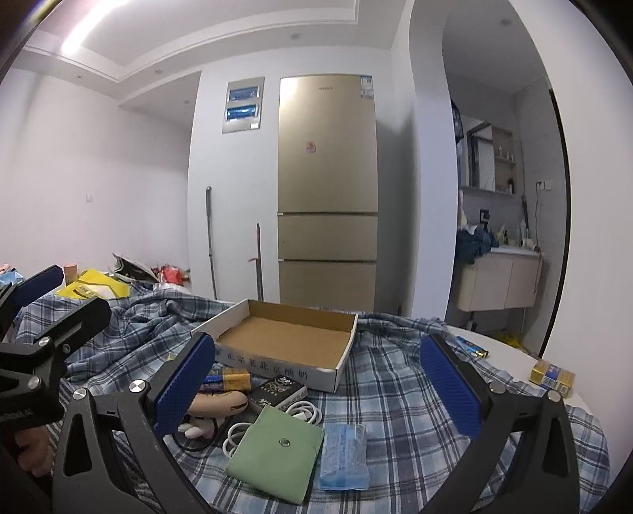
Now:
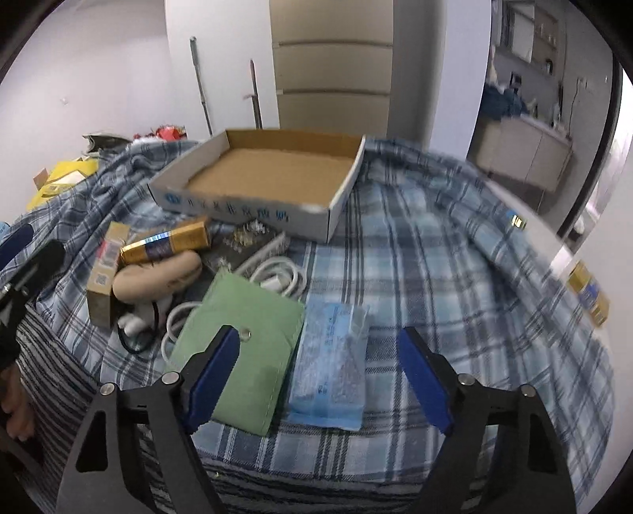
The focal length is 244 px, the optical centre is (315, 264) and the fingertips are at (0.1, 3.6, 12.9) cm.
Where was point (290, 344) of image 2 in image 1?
[315, 450]
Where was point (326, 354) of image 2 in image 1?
[342, 449]
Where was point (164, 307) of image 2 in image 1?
[220, 423]
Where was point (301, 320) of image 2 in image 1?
[321, 436]
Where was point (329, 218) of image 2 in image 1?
[336, 376]
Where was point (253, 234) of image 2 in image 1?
[284, 384]
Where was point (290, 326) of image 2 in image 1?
[314, 440]
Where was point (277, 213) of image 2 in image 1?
[300, 373]
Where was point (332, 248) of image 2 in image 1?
[337, 395]
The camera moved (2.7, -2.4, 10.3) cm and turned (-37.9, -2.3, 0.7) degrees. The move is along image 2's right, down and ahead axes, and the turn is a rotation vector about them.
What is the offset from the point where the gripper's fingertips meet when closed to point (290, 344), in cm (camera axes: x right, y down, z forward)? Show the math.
Same point in image 1: (315, 450)
Lens distortion: too large to triangulate
Estimated depth ~ 15.1 cm
Right of the camera ~ -1.6 cm
Down from the camera ~ 5.2 cm
Offset = (right, down, depth) - fingertips = (-1.6, 5.2, 15.1) - (0.1, 3.6, 12.9) = (-1.7, 1.6, 2.2) cm
Between the fingers? no
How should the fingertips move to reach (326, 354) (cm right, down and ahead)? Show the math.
Same point in image 1: (342, 449)
Lens distortion: too large to triangulate
Estimated depth ~ 12.7 cm
Right of the camera ~ 0.6 cm
Down from the camera ~ 4.9 cm
Offset = (right, down, depth) - fingertips = (0.6, 4.9, 12.7) - (0.1, 3.6, 12.9) = (0.5, 1.3, -0.2) cm
Between the fingers? maybe
